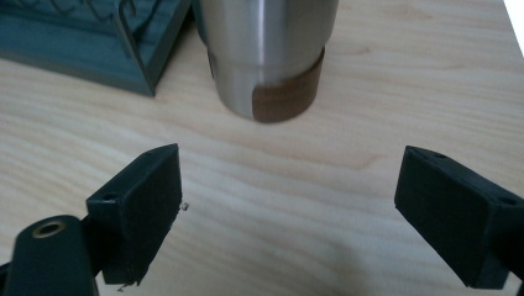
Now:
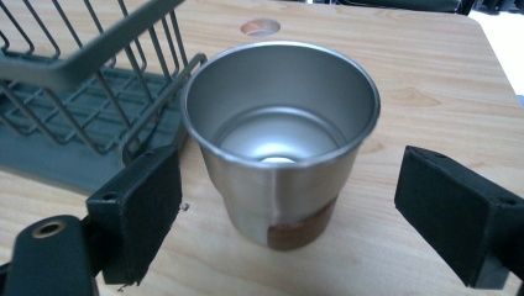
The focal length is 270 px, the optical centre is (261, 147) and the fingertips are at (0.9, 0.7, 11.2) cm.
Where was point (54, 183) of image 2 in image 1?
[52, 67]
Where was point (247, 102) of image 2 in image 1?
out of view
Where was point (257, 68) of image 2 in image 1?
out of view
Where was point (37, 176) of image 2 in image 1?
[36, 63]
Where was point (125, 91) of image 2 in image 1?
out of view
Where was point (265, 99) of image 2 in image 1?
out of view
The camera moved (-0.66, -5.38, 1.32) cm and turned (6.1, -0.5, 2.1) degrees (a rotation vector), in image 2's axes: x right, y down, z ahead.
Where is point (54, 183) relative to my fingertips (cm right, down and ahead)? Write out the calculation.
In image 1: (52, 67)
Lens distortion: small
Corrected for the turn = (52, 67) rotated by (-6.1, 0.5, -2.1) degrees = (58, 105)
Parallax in y = 105 − 183 = -78 px
Pixels from centre = 105 − 147 = -42 px
Depth = (focal length × move down − pixels from centre × move ahead) / parallax = (270 × (-5.38) − (-42) × 1.32) / (-78) = (-1452.6 − (-55.44)) / (-78) = -1397.16 / (-78) = 17.9 cm
Right of the camera ≈ -13.9 cm
Down from the camera ≈ 2.4 cm
From the fingertips = (right, down, depth) − fingertips = (-13.9, 2.4, 17.9) − (0.9, 0.7, 11.2) = (-14.8, 1.7, 6.7) cm
Between the fingers? no
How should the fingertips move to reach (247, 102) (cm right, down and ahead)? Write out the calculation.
In image 1: out of view, so can't triangulate
Depth ≈ 14.9 cm
Right of the camera = (x − centre x) × depth / focal length = (247 − 261) × 14.9 / 270 = -0.8 cm
Down from the camera = (y − centre y) × depth / focal length = (102 − 147) × 14.9 / 270 = -2.5 cm
From the fingertips = (right, down, depth) − fingertips = (-0.8, -2.5, 14.9) − (0.9, 0.7, 11.2) = (-1.7, -3.2, 3.7) cm
Between the fingers? no
